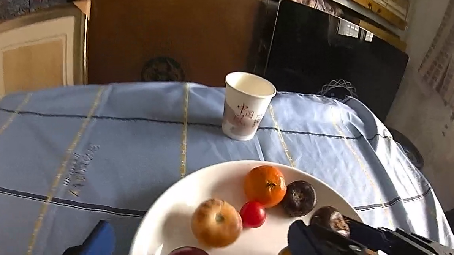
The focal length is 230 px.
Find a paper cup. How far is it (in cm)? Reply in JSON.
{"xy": [249, 95], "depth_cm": 28.6}
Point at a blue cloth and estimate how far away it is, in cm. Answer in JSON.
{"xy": [51, 163], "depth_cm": 26.5}
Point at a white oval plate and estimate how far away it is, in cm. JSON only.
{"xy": [165, 230], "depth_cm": 20.5}
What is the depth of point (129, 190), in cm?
25.7
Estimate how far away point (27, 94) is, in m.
0.36
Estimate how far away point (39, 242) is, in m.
0.19
